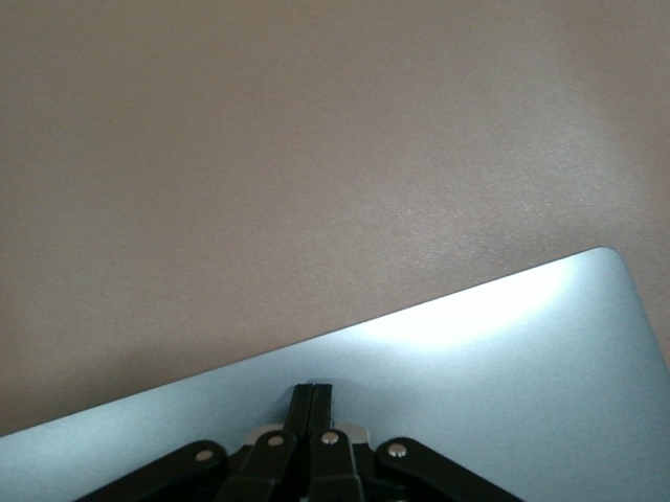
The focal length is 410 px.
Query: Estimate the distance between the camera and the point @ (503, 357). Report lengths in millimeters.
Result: 171 millimeters
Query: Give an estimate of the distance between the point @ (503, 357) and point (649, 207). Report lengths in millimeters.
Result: 101 millimeters
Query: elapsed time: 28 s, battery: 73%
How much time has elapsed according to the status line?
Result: The elapsed time is 28 seconds.
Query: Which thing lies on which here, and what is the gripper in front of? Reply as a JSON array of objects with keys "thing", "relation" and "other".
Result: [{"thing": "silvery panel", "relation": "on", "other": "brownish surface"}, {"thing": "black gripper", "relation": "in front of", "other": "silvery panel"}]
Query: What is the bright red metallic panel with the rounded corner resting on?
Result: The panel is silvery, not red; it's on a brownish surface.
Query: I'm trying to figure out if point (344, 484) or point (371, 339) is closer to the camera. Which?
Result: point (344, 484)
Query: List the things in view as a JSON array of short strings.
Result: ["black gripper", "flat silvery panel with a rounded corner", "plain brownish surface"]
